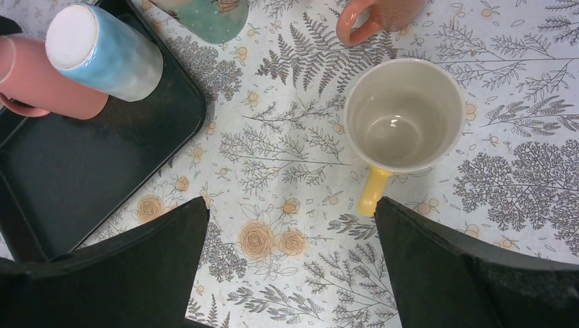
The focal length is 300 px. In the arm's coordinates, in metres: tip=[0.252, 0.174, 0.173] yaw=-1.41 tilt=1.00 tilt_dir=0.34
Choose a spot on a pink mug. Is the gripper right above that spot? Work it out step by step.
Pink mug: at (33, 83)
Going straight down, the gripper lands at: (335, 199)
Gap right in the picture ~ -0.318 m
Gap up in the picture ~ 0.130 m
Picture right, in the arm's axes = (cos(yaw), sin(yaw)) = (cos(-1.41), sin(-1.41)) = (0.160, -0.987)
Picture up, in the arm's axes = (-sin(yaw), cos(yaw)) = (0.987, 0.160)
Move = gap right * picture right + gap up * picture up = -0.318 * (0.160, -0.987) + 0.130 * (0.987, 0.160) = (0.077, 0.335) m
Goal = tip + move = (0.252, 0.174) + (0.077, 0.335) = (0.329, 0.509) m
Distance to move = sqrt(0.077**2 + 0.335**2) = 0.344 m
Lined up (within 0.02 m)? 0.344 >= 0.02, so no
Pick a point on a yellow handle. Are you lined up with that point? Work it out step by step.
Yellow handle: at (379, 177)
Going straight down, the gripper lands at: (335, 199)
Gap right in the picture ~ 0.044 m
Gap up in the picture ~ 0.017 m
Picture right, in the arm's axes = (cos(yaw), sin(yaw)) = (cos(-1.41), sin(-1.41)) = (0.160, -0.987)
Picture up, in the arm's axes = (-sin(yaw), cos(yaw)) = (0.987, 0.160)
Move = gap right * picture right + gap up * picture up = 0.044 * (0.160, -0.987) + 0.017 * (0.987, 0.160) = (0.024, -0.041) m
Goal = tip + move = (0.252, 0.174) + (0.024, -0.041) = (0.276, 0.133) m
Distance to move = sqrt(0.024**2 + (-0.041)**2) = 0.048 m
Lined up (within 0.02 m)? 0.048 >= 0.02, so no
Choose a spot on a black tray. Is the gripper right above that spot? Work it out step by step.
Black tray: at (77, 164)
Going straight down, the gripper lands at: (335, 199)
Gap right in the picture ~ -0.355 m
Gap up in the picture ~ 0.049 m
Picture right, in the arm's axes = (cos(yaw), sin(yaw)) = (cos(-1.41), sin(-1.41)) = (0.160, -0.987)
Picture up, in the arm's axes = (-sin(yaw), cos(yaw)) = (0.987, 0.160)
Move = gap right * picture right + gap up * picture up = -0.355 * (0.160, -0.987) + 0.049 * (0.987, 0.160) = (-0.008, 0.358) m
Goal = tip + move = (0.252, 0.174) + (-0.008, 0.358) = (0.244, 0.532) m
Distance to move = sqrt((-0.008)**2 + 0.358**2) = 0.358 m
Lined up (within 0.02 m)? 0.358 >= 0.02, so no
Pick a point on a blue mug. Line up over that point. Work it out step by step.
Blue mug: at (101, 54)
Going straight down, the gripper lands at: (335, 199)
Gap right in the picture ~ -0.227 m
Gap up in the picture ~ 0.151 m
Picture right, in the arm's axes = (cos(yaw), sin(yaw)) = (cos(-1.41), sin(-1.41)) = (0.160, -0.987)
Picture up, in the arm's axes = (-sin(yaw), cos(yaw)) = (0.987, 0.160)
Move = gap right * picture right + gap up * picture up = -0.227 * (0.160, -0.987) + 0.151 * (0.987, 0.160) = (0.113, 0.248) m
Goal = tip + move = (0.252, 0.174) + (0.113, 0.248) = (0.365, 0.422) m
Distance to move = sqrt(0.113**2 + 0.248**2) = 0.273 m
Lined up to begin with (within 0.02 m)? 0.273 >= 0.02, so no
